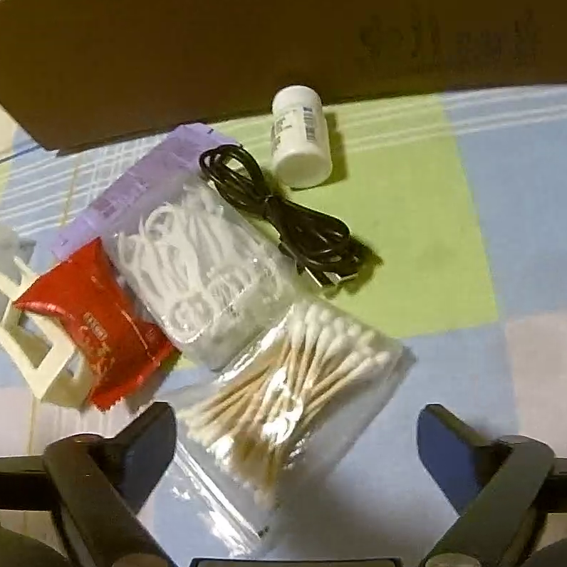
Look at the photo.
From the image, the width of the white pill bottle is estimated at 2.6 centimetres.
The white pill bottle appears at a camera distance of 23.4 centimetres.
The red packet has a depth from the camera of 21.3 centimetres.
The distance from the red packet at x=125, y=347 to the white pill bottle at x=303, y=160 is 11.2 centimetres.
